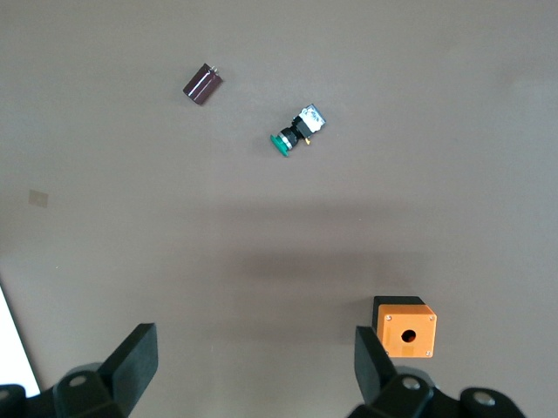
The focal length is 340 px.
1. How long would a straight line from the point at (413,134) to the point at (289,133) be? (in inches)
7.4 inches
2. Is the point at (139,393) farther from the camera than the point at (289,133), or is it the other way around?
The point at (289,133)
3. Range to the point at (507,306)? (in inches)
21.9 inches
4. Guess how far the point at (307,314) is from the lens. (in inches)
22.2 inches
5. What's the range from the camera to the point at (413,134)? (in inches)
19.9 inches
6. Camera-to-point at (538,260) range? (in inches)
21.3 inches
